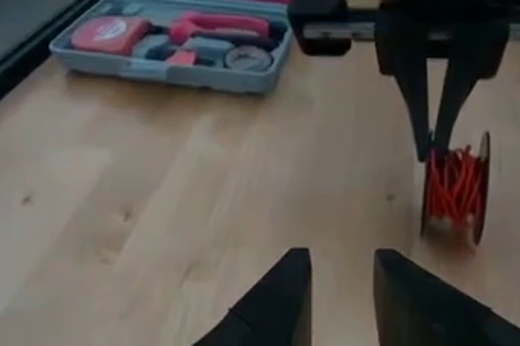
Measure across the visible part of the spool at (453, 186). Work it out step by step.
True span ≈ 3.6 cm
Endpoints: (425, 184), (487, 189)
Span in the image = √((487 − 425)² + (189 − 184)²) = 62 px
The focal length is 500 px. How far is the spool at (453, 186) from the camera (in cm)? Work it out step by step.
Depth = focal length × true span ÷ span in the image = 500 × 3.6 ÷ 62 = 29.0 cm
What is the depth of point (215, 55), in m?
0.443
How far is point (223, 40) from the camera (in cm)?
45.5
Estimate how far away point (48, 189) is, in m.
0.334
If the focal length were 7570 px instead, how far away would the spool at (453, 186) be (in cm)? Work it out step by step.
Depth = focal length × true span ÷ span in the image = 7570 × 3.6 ÷ 62 = 439.5 cm
